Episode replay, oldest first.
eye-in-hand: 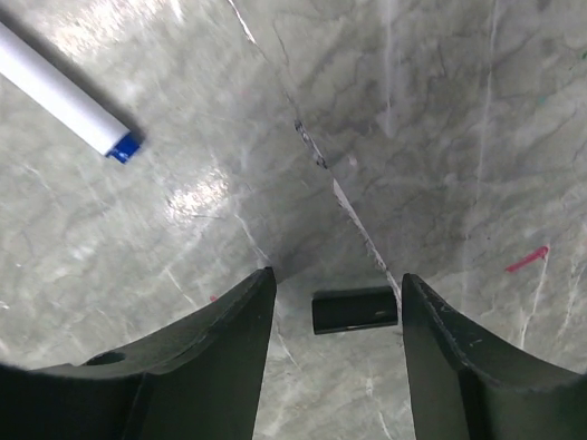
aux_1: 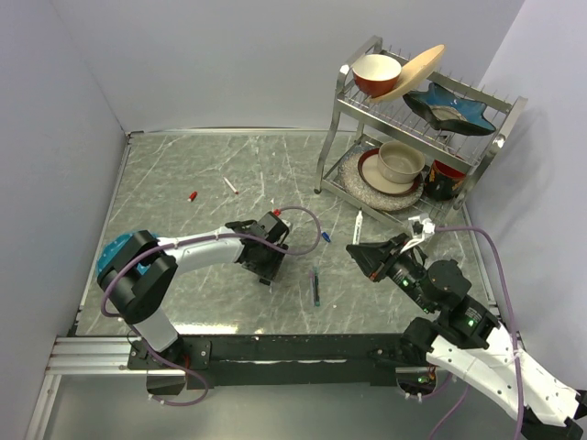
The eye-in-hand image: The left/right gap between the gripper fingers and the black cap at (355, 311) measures 0.6 cm right.
